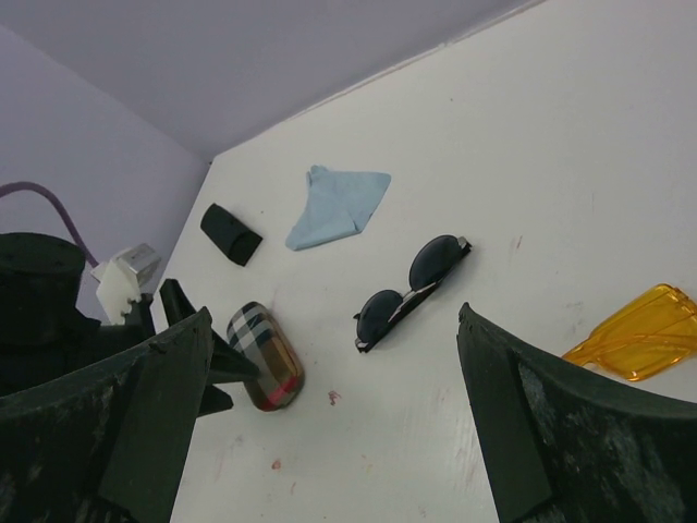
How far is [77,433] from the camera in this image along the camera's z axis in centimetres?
7.5

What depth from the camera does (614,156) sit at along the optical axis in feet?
1.13

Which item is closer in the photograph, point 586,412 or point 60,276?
point 586,412

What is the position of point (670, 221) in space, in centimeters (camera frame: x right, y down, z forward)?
(22.3, -2.9, 29.5)

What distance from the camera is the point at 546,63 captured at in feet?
1.44

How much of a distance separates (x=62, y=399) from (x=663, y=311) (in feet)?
1.03

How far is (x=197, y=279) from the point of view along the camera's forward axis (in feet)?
2.42

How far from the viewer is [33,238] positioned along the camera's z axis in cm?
29.6

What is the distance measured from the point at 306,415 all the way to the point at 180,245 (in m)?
0.55

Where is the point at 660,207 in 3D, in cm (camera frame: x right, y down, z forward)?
(22.2, -4.0, 30.3)

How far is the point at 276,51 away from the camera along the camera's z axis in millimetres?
672

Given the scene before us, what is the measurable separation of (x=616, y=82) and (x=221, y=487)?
0.56 m

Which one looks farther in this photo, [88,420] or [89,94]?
[89,94]

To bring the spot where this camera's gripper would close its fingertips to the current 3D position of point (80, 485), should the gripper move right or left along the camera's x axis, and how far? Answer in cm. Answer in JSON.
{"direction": "left", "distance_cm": 4.3}

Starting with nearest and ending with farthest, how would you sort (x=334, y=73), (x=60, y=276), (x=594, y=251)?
(x=60, y=276)
(x=594, y=251)
(x=334, y=73)

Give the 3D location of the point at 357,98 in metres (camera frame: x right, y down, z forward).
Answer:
(0.010, -0.257, 0.662)

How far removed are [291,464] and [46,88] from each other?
800 mm

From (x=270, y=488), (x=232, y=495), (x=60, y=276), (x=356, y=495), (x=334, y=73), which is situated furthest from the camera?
(x=334, y=73)

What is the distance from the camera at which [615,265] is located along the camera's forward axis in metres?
0.30

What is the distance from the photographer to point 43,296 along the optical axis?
275 millimetres

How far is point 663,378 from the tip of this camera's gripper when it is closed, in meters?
0.23

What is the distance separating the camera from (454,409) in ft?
1.10

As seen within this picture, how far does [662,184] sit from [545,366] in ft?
0.98

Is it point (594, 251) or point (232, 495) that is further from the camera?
point (232, 495)

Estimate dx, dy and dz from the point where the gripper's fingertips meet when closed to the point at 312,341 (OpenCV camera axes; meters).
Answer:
(-0.038, 0.067, 0.329)

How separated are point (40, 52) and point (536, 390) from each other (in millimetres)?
1003

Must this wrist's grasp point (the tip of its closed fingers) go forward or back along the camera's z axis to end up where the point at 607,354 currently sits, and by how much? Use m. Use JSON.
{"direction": "forward", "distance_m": 0.128}
